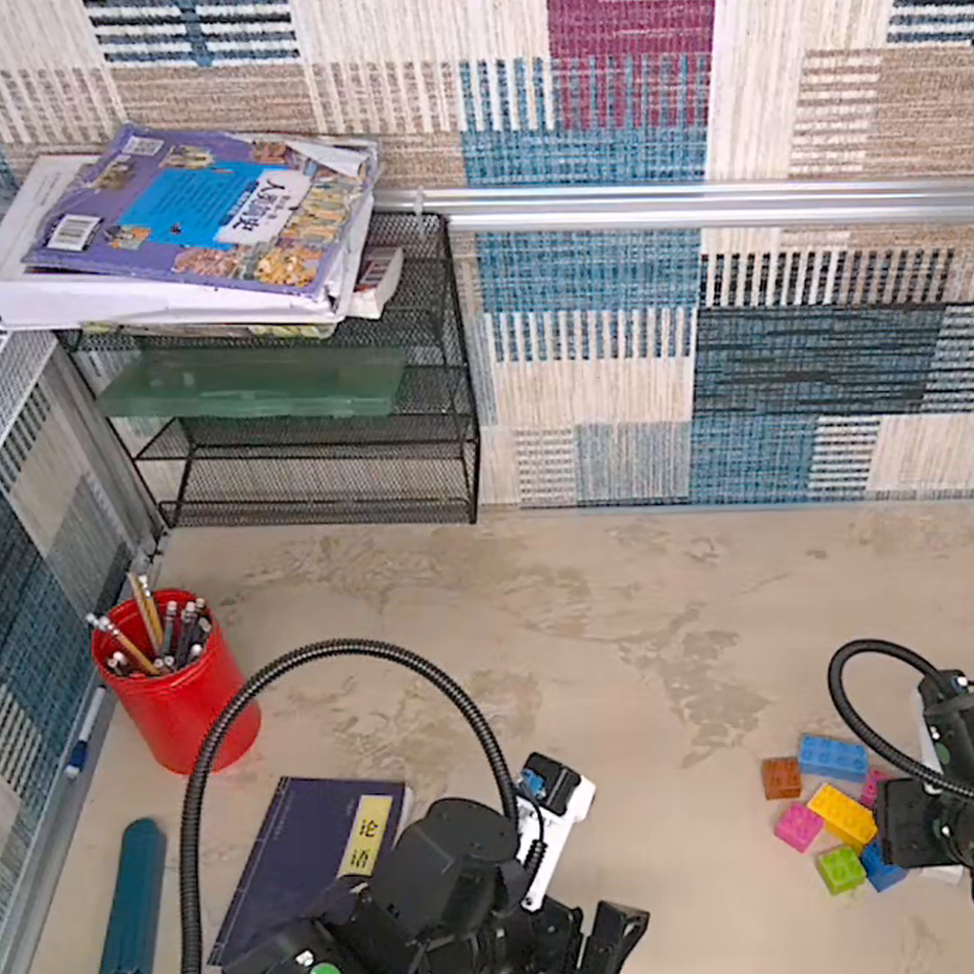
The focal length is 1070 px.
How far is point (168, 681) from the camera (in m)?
0.920
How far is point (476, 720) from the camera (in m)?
0.662
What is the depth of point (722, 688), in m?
1.078
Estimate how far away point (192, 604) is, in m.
0.933
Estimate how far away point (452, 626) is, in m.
1.141
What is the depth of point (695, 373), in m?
1.138
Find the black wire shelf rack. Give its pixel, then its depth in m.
(374, 412), 0.962 m
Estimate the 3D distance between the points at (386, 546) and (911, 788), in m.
0.660
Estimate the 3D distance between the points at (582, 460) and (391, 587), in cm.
26.0
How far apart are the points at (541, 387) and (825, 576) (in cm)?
37.3
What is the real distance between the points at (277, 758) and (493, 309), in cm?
49.2
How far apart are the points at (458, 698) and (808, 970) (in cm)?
43.0
